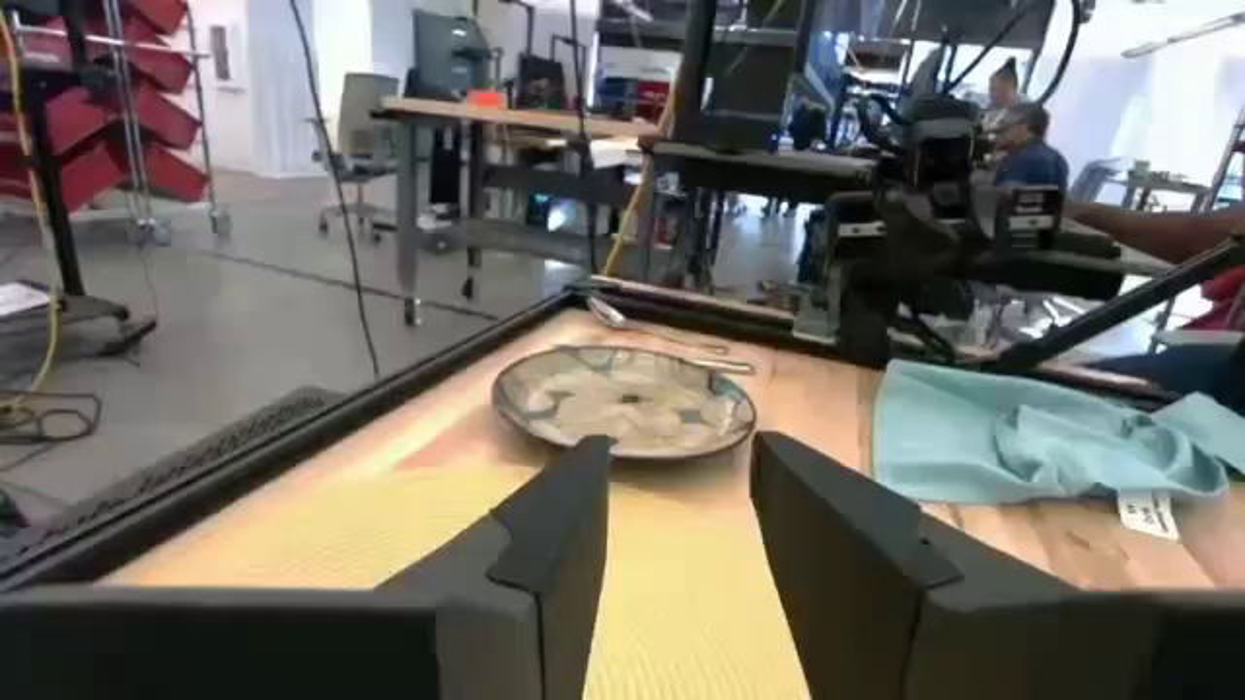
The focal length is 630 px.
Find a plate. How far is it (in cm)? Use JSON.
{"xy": [633, 395], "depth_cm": 57.9}
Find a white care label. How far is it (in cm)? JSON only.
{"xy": [1148, 518], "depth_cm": 46.4}
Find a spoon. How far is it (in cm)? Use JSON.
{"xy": [611, 317], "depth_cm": 76.1}
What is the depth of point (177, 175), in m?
3.842
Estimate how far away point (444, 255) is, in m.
4.060
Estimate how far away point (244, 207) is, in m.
4.681
